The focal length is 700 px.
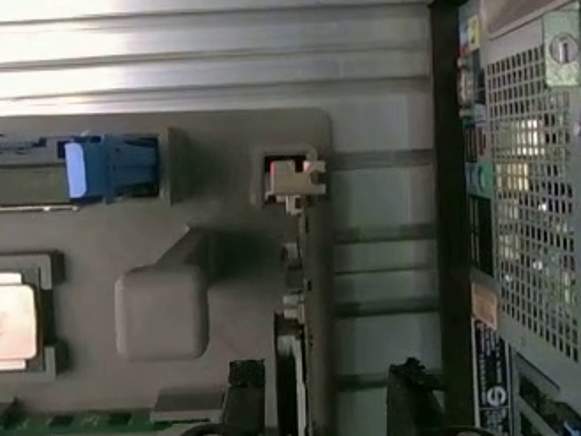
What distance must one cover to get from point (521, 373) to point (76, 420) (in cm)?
22.5

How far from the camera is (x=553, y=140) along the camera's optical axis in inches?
9.55

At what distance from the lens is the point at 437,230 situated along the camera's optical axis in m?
0.358

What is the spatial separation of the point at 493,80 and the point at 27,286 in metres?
0.245

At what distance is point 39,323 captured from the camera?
35.5cm

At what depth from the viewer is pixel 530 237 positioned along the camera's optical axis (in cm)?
27.3

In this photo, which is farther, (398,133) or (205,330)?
(398,133)

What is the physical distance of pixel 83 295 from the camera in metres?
0.369

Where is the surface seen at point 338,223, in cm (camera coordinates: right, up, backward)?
(2.6, -0.2, -37.5)

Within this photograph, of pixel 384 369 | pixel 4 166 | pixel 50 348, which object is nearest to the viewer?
pixel 4 166

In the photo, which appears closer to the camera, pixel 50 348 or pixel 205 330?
pixel 205 330

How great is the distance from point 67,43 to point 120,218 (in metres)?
0.097

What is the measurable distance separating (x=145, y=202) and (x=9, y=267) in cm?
8.4

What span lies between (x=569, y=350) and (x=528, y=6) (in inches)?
4.93

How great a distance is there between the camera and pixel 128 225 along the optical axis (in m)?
0.365

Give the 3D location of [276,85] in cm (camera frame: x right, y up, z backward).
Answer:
(-0.7, 7.1, -36.7)

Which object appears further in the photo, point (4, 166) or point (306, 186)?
point (306, 186)

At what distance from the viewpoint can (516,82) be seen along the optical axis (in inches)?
10.79

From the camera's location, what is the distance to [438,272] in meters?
0.361

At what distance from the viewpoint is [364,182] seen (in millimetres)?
373

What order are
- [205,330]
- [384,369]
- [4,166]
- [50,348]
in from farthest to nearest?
1. [384,369]
2. [50,348]
3. [205,330]
4. [4,166]

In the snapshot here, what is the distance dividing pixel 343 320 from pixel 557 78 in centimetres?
19.9

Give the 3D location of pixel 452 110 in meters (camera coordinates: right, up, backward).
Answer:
(0.083, 0.055, -0.349)
